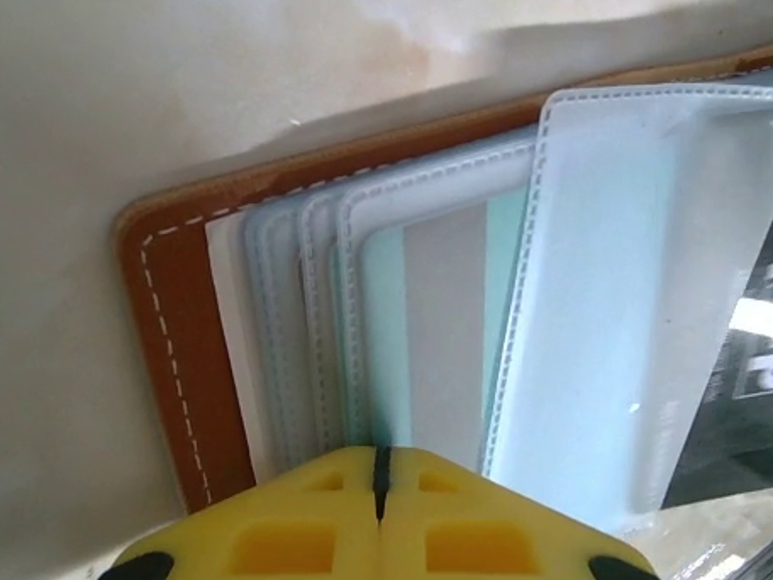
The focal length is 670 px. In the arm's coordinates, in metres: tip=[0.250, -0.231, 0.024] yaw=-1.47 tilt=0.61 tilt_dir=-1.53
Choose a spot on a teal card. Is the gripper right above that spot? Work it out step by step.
Teal card: at (383, 336)
Spot straight below the gripper: (337, 433)
Offset right in the image ~ 0.002 m
Offset up in the image ~ 0.023 m
Image right, in the arm's axes = (cos(yaw), sin(yaw)) = (cos(-1.47), sin(-1.47)) = (0.101, -0.995)
Image up, in the arm's axes = (-sin(yaw), cos(yaw)) = (0.995, 0.101)
Move = offset right * image right + offset up * image up = 0.002 * (0.101, -0.995) + 0.023 * (0.995, 0.101) = (0.023, 0.000) m
Target = tip + move = (0.250, -0.231) + (0.023, 0.000) = (0.273, -0.231) m
Length of the move = sqrt(0.023**2 + 0.000**2) = 0.023 m
Lined up (within 0.02 m)? 0.023 >= 0.02, so no
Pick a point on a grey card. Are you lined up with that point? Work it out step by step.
Grey card: at (441, 319)
Spot straight below the gripper: (337, 433)
Offset right in the image ~ 0.011 m
Offset up in the image ~ 0.022 m
Image right, in the arm's axes = (cos(yaw), sin(yaw)) = (cos(-1.47), sin(-1.47)) = (0.101, -0.995)
Image up, in the arm's axes = (-sin(yaw), cos(yaw)) = (0.995, 0.101)
Move = offset right * image right + offset up * image up = 0.011 * (0.101, -0.995) + 0.022 * (0.995, 0.101) = (0.023, -0.009) m
Target = tip + move = (0.250, -0.231) + (0.023, -0.009) = (0.273, -0.240) m
Length of the move = sqrt(0.023**2 + (-0.009)**2) = 0.025 m
Lined up (within 0.02 m)? 0.025 >= 0.02, so no
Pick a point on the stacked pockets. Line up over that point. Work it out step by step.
Stacked pockets: at (319, 319)
Spot straight below the gripper: (337, 433)
Offset right in the image ~ -0.006 m
Offset up in the image ~ 0.028 m
Image right, in the arm's axes = (cos(yaw), sin(yaw)) = (cos(-1.47), sin(-1.47)) = (0.101, -0.995)
Image up, in the arm's axes = (-sin(yaw), cos(yaw)) = (0.995, 0.101)
Move = offset right * image right + offset up * image up = -0.006 * (0.101, -0.995) + 0.028 * (0.995, 0.101) = (0.027, 0.009) m
Target = tip + move = (0.250, -0.231) + (0.027, 0.009) = (0.277, -0.222) m
Length of the move = sqrt(0.027**2 + 0.009**2) = 0.028 m
Lined up before moving (within 0.02 m)? 0.028 >= 0.02, so no
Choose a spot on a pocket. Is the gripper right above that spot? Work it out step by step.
Pocket: at (624, 301)
Spot straight below the gripper: (337, 433)
Offset right in the image ~ 0.047 m
Offset up in the image ~ 0.015 m
Image right, in the arm's axes = (cos(yaw), sin(yaw)) = (cos(-1.47), sin(-1.47)) = (0.101, -0.995)
Image up, in the arm's axes = (-sin(yaw), cos(yaw)) = (0.995, 0.101)
Move = offset right * image right + offset up * image up = 0.047 * (0.101, -0.995) + 0.015 * (0.995, 0.101) = (0.020, -0.045) m
Target = tip + move = (0.250, -0.231) + (0.020, -0.045) = (0.270, -0.276) m
Length of the move = sqrt(0.020**2 + (-0.045)**2) = 0.049 m
Lined up (within 0.02 m)? 0.049 >= 0.02, so no
